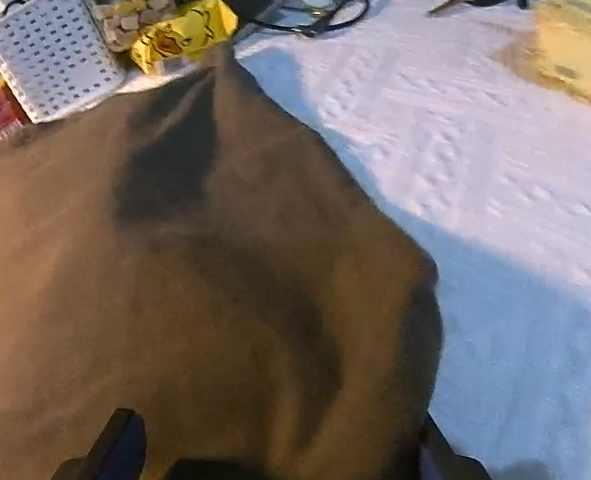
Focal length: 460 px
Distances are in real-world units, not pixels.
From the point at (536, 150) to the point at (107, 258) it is 19.2 cm.
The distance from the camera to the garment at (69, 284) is 17.1 cm.
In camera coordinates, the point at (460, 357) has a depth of 12.9 cm.
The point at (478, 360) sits 12.6 cm from the camera.
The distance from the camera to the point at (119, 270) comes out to 16.8 cm.
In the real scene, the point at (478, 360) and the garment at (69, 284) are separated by 15.6 cm, point to point.
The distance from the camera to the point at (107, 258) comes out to 17.5 cm.
